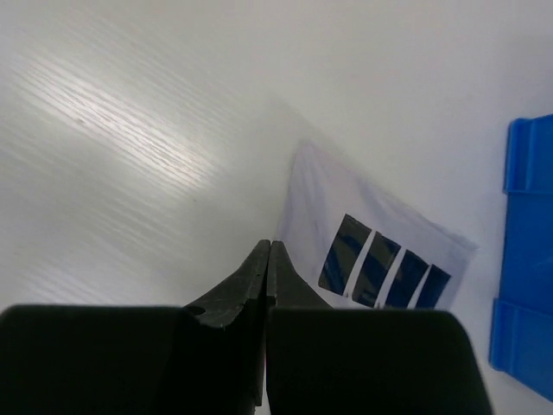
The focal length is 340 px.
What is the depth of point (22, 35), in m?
0.185
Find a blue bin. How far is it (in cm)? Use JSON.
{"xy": [521, 345], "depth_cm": 22.4}
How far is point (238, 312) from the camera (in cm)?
7.3
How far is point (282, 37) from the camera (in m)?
0.213
